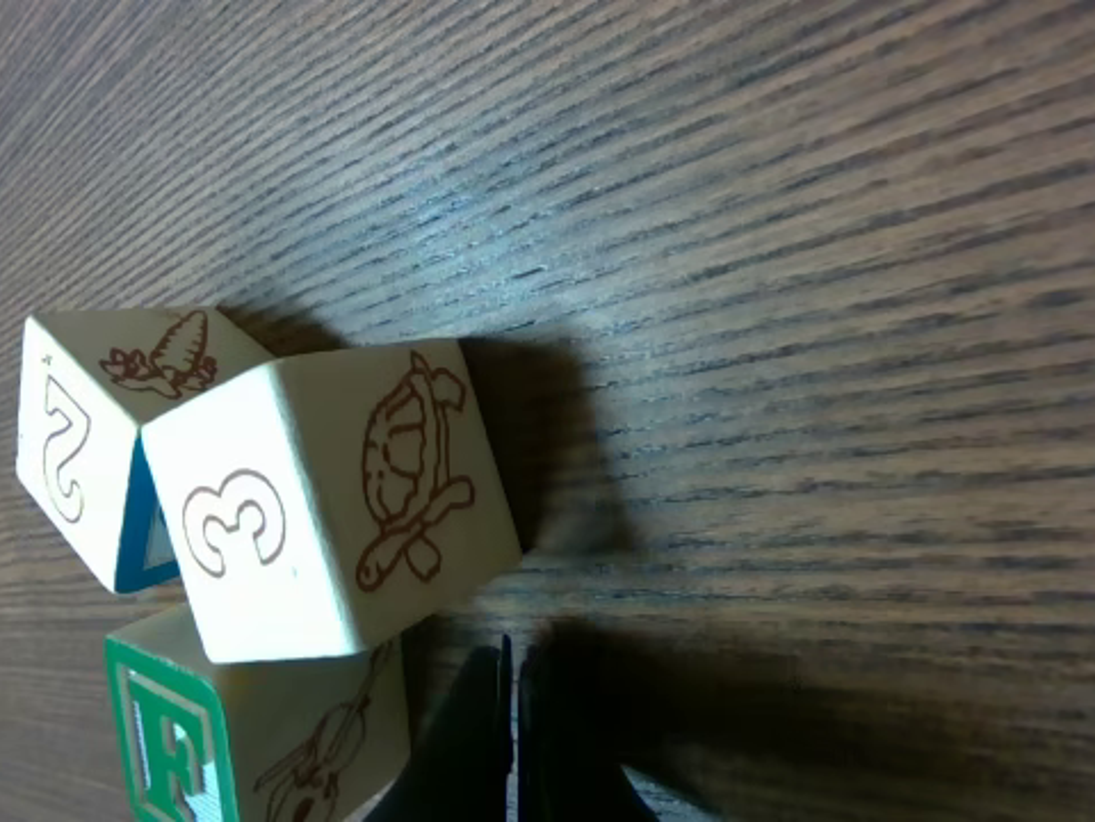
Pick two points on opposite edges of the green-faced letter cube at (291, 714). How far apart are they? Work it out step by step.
Physical size ≈ 4.1 cm
Edge pixels: (115, 714), (407, 714)
Size in the image = 407 − 115 = 292 px
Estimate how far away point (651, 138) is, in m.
0.076
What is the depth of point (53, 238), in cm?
15.6
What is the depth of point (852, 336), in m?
0.068
